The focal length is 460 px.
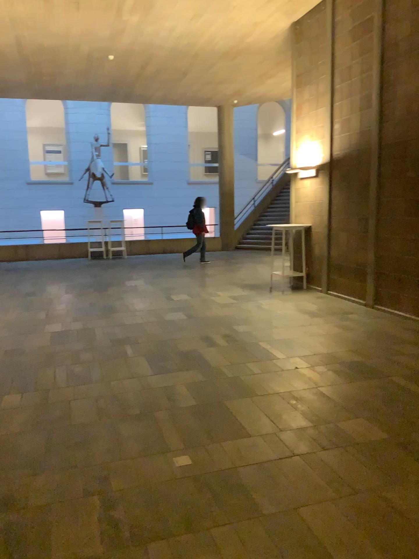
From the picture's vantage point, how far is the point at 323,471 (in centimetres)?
266

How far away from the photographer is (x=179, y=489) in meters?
2.52

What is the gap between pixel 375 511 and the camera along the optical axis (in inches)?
91.0

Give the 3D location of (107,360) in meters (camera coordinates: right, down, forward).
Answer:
(-1.01, 0.87, 4.62)

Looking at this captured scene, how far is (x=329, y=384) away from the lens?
3.92 metres

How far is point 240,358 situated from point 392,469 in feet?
7.07

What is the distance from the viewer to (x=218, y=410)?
3.48 metres

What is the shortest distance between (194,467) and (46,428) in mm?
1184

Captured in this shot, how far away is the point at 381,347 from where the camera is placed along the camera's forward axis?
190 inches

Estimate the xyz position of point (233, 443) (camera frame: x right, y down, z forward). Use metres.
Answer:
(0.16, 1.10, 3.00)

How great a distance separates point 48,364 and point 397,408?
10.3ft

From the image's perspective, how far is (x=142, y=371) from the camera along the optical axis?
433 cm

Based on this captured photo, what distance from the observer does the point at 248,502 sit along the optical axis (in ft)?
7.87

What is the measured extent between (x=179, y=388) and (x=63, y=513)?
5.43ft

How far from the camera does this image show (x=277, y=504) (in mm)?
2377

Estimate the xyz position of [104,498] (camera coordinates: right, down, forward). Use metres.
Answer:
(-0.55, 1.20, 2.47)
